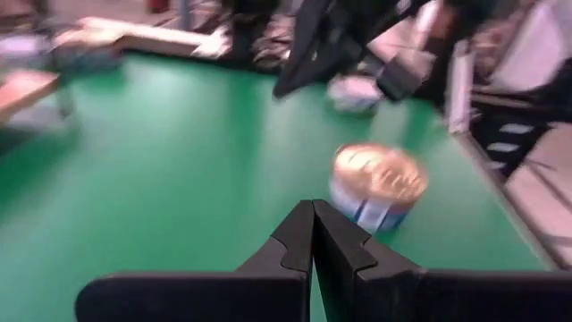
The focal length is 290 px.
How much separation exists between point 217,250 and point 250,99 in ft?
0.908

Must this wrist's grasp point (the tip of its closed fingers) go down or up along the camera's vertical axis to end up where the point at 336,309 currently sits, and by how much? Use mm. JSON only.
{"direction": "down", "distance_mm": 18}

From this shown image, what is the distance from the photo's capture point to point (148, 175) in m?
0.282

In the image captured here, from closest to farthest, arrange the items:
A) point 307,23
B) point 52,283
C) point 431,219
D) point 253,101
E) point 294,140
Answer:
1. point 52,283
2. point 307,23
3. point 431,219
4. point 294,140
5. point 253,101

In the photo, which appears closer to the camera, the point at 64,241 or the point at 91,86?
the point at 64,241

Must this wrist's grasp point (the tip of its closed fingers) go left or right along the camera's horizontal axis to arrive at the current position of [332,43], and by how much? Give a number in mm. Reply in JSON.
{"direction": "right", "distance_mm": 29}

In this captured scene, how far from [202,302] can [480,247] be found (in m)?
0.303

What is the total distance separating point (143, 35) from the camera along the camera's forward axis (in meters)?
0.592

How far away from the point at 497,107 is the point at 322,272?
0.654 m

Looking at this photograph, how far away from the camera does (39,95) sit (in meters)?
0.297

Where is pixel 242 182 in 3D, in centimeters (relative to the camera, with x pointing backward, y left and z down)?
(-29.4, 4.6, 1.8)

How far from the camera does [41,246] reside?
0.681 ft

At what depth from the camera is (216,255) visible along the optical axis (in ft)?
0.727

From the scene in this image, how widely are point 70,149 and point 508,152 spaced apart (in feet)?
2.541

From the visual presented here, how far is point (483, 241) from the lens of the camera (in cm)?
27.2

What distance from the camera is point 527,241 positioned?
28.1cm

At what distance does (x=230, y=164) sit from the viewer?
31.4cm

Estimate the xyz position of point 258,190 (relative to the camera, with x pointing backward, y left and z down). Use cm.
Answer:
(-28.6, 2.9, 2.7)

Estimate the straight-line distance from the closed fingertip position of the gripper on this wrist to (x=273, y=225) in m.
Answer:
0.149

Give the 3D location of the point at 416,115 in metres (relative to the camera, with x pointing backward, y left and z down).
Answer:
(-0.484, -0.216, -0.080)

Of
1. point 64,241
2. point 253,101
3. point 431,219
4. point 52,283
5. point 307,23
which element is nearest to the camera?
point 52,283

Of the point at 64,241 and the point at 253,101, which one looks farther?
the point at 253,101

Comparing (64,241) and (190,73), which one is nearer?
(64,241)

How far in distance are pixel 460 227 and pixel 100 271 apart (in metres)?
0.312

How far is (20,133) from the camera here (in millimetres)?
306

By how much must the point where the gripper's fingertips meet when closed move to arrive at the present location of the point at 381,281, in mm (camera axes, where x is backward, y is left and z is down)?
(62, -5, 0)

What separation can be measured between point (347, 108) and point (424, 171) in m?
0.156
